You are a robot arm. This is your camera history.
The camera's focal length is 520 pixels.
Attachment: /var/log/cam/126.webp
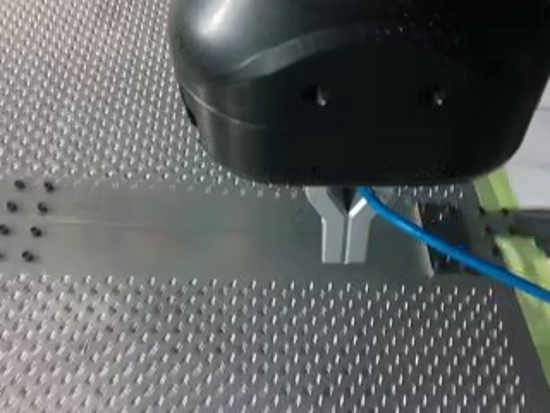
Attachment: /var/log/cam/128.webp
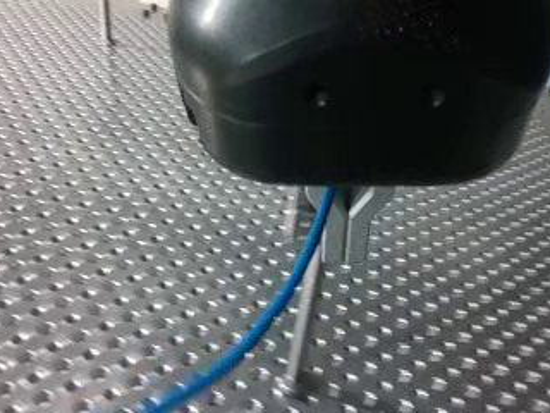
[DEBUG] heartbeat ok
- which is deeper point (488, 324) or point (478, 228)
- point (478, 228)
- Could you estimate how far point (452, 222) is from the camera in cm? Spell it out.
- forty-two centimetres
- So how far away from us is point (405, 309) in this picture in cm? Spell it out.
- thirty-four centimetres
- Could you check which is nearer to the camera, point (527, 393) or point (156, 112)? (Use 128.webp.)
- point (527, 393)
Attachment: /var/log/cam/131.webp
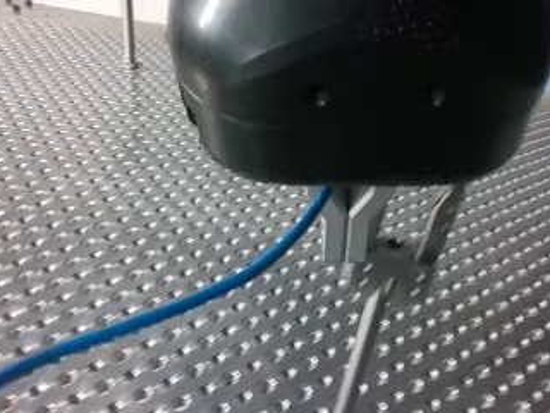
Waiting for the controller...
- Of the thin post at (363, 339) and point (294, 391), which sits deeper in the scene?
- point (294, 391)
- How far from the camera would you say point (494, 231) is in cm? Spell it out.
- forty-one centimetres
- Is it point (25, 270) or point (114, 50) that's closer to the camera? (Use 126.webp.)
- point (25, 270)
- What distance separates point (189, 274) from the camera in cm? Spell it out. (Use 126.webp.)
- fifty-three centimetres
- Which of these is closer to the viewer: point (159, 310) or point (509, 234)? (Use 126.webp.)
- point (159, 310)
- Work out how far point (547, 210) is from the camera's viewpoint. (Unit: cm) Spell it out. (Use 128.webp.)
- forty-six centimetres
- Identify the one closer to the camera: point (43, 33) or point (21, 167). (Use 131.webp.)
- point (21, 167)
